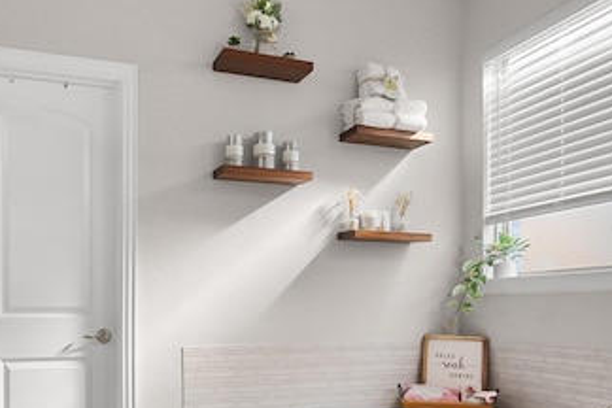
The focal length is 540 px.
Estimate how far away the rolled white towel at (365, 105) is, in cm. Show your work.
Opposite edges: (343, 103), (394, 105)
True span ≈ 23.8 cm
Span in the image = √((394 - 343)² + (105 - 103)²) = 51 px
Distance from the camera = focal length × true span / span in the image = 540 × 23.8 / 51 = 252.0 cm
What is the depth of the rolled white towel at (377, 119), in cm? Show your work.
Opposite edges: (354, 117), (395, 121)
True span ≈ 19.3 cm
Span in the image = √((395 - 354)² + (121 - 117)²) = 41 px
Distance from the camera = focal length × true span / span in the image = 540 × 19.3 / 41 = 254.2 cm
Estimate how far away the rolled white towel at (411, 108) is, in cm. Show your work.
Opposite edges: (394, 105), (427, 108)
True span ≈ 15.9 cm
Span in the image = √((427 - 394)² + (108 - 105)²) = 33 px
Distance from the camera = focal length × true span / span in the image = 540 × 15.9 / 33 = 260.2 cm
